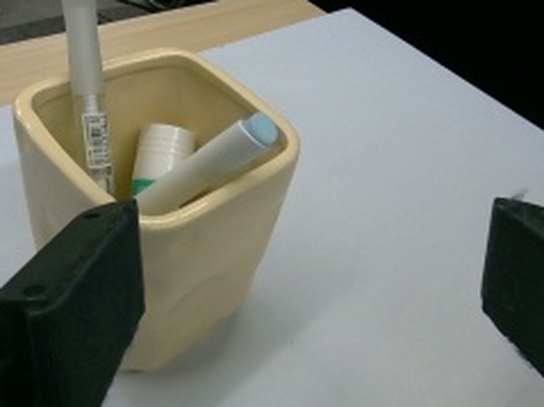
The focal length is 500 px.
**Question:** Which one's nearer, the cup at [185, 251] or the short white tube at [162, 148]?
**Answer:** The cup

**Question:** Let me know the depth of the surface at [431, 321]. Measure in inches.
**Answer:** 11.3 inches

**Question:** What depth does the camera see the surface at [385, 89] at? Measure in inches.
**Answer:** 17.8 inches

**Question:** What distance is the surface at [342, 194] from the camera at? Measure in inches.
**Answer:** 13.6 inches

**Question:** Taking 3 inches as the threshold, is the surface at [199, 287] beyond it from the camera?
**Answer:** Yes

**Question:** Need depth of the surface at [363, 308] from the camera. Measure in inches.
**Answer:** 11.2 inches

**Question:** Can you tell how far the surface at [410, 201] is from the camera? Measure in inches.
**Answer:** 14.0 inches

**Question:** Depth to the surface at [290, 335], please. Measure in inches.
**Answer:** 10.3 inches

